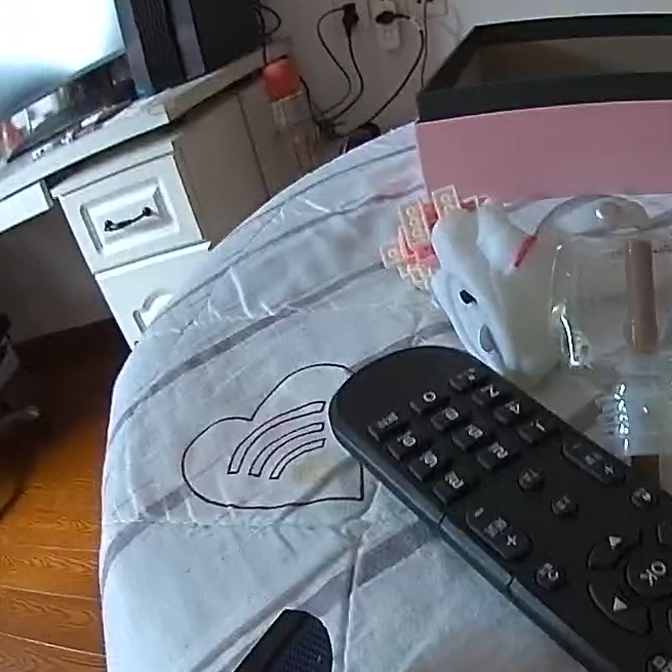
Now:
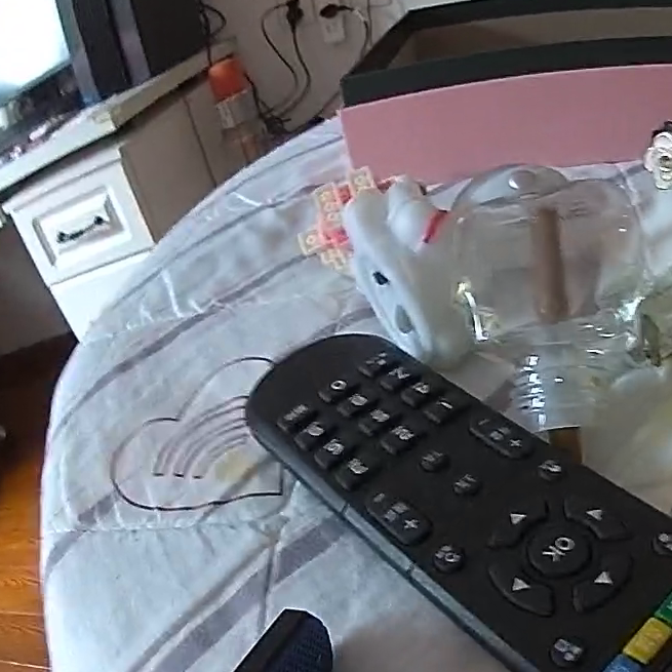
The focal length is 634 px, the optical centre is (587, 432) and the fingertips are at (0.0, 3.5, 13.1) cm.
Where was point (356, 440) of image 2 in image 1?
[451, 453]
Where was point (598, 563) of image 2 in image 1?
out of view
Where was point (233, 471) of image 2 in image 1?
[310, 474]
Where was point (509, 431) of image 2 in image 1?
[600, 456]
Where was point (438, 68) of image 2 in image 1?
[510, 90]
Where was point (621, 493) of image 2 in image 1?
out of view
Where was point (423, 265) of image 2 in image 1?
[512, 287]
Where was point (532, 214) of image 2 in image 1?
[628, 248]
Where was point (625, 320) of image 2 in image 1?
out of view
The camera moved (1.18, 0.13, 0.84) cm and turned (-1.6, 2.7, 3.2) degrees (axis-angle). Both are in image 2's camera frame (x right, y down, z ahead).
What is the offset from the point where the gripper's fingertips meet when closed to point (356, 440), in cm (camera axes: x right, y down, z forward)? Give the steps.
Same point in image 1: (451, 453)
Lens distortion: too large to triangulate
Depth by eye ≈ 13.0 cm
Right of the camera ≈ -5.0 cm
Down from the camera ≈ 0.2 cm
Offset = (right, down, depth) − fingertips = (-5.0, 0.2, 13.0) − (0.0, 3.5, 13.1) = (-5.0, -3.3, -0.1) cm
Between the fingers? no
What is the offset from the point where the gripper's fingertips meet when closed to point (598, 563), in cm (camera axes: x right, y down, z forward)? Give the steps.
Same point in image 1: out of view, so can't triangulate
Depth by eye ≈ 11.1 cm
Right of the camera = (x − centre x) × depth / focal length = (598 − 587) × 11.1 / 634 = 0.2 cm
Down from the camera = (y − centre y) × depth / focal length = (563 − 432) × 11.1 / 634 = 2.3 cm
Offset = (right, down, depth) − fingertips = (0.2, 2.3, 11.1) − (0.0, 3.5, 13.1) = (0.2, -1.2, -2.0) cm
Between the fingers? maybe
